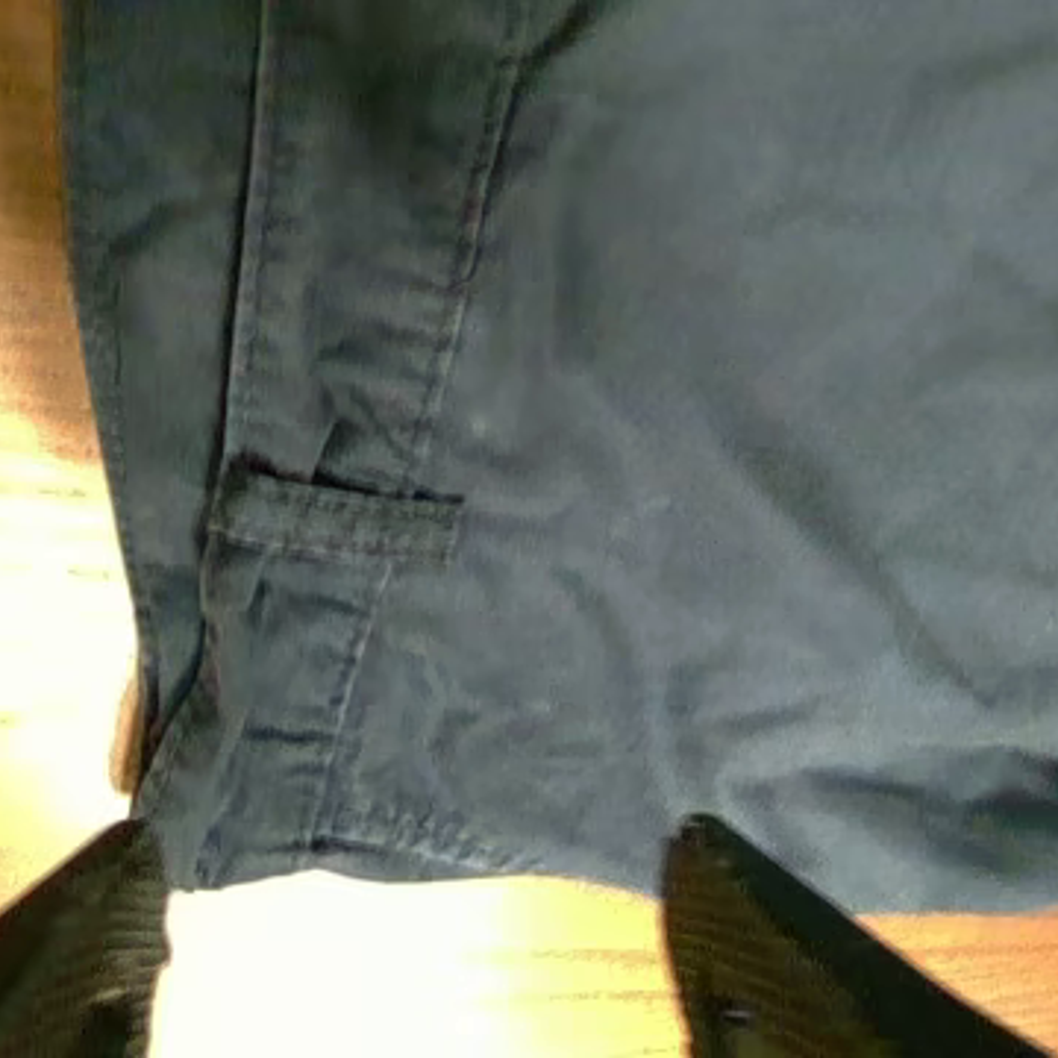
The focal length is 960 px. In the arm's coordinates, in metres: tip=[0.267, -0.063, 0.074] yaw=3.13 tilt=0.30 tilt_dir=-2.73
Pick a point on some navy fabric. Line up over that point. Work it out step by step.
Navy fabric: pixel (718, 354)
Where the gripper would land: (285, 569)
Offset right in the image: about 0.084 m
Offset up in the image: about 0.036 m
Image right, in the arm's axes = (cos(yaw), sin(yaw)) = (cos(3.13), sin(3.13)) = (-1.000, 0.012)
Image up, in the arm's axes = (-sin(yaw), cos(yaw)) = (-0.012, -1.000)
Move = offset right * image right + offset up * image up = 0.084 * (-1.000, 0.012) + 0.036 * (-0.012, -1.000) = (-0.084, -0.035) m
Target = tip + move = (0.267, -0.063) + (-0.084, -0.035) = (0.183, -0.098) m
Length of the move = sqrt((-0.084)^2 + (-0.035)^2) = 0.091 m
Lined up before the move (within 0.02 m)? 0.091 >= 0.02, so no
